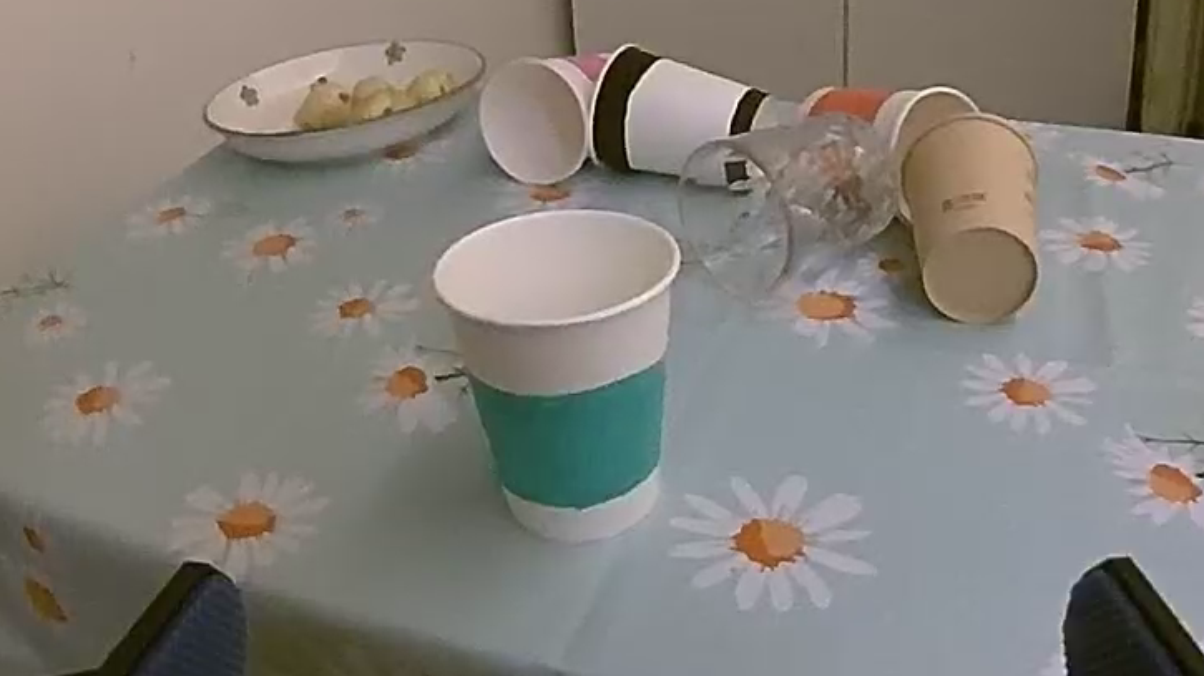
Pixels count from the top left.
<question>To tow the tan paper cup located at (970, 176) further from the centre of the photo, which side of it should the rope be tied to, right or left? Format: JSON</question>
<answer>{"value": "right"}</answer>
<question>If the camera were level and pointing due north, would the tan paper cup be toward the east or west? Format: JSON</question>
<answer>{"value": "east"}</answer>
